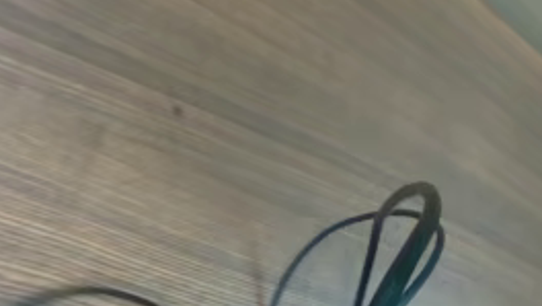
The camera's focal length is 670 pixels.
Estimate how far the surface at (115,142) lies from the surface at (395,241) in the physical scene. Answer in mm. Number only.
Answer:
231
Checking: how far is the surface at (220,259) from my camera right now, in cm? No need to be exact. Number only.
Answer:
41
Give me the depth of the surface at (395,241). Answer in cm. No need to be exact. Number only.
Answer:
51
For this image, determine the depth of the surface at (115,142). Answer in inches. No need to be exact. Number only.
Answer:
15
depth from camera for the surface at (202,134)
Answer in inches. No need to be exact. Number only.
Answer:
17
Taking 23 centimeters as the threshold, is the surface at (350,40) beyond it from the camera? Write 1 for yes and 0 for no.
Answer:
1
